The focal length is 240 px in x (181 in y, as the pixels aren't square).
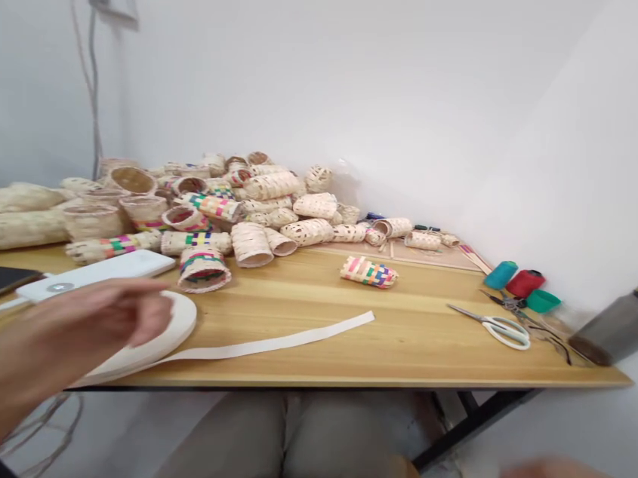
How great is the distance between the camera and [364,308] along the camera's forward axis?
444 mm

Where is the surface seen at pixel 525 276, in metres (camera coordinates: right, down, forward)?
(0.543, 0.134, 0.530)

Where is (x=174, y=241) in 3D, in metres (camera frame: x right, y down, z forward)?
(-0.251, 0.004, 0.507)

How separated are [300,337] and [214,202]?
394mm

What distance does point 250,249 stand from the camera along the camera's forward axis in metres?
0.488

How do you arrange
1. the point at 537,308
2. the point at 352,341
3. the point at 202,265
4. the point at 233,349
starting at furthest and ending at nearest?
the point at 537,308, the point at 202,265, the point at 352,341, the point at 233,349

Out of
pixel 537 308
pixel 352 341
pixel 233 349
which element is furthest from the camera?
pixel 537 308

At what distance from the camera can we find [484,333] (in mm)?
401

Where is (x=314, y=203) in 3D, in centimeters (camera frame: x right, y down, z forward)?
(-0.5, -12.3, 64.2)

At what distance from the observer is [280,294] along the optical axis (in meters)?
0.466

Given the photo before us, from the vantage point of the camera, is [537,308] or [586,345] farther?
[537,308]

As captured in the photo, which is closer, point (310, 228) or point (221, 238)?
point (221, 238)

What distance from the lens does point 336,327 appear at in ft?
1.266

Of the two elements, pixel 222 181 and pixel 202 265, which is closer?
pixel 202 265

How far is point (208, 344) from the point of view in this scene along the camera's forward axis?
345 mm

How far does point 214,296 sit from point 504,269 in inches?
25.80

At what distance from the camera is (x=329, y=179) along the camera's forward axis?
82.0cm

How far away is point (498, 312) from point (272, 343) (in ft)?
1.541

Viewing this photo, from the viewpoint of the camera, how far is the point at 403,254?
689 mm

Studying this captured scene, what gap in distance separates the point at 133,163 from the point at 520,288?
1.163 meters

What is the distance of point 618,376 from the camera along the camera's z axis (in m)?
0.334

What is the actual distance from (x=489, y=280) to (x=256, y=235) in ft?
2.023

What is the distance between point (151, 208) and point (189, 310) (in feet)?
0.910
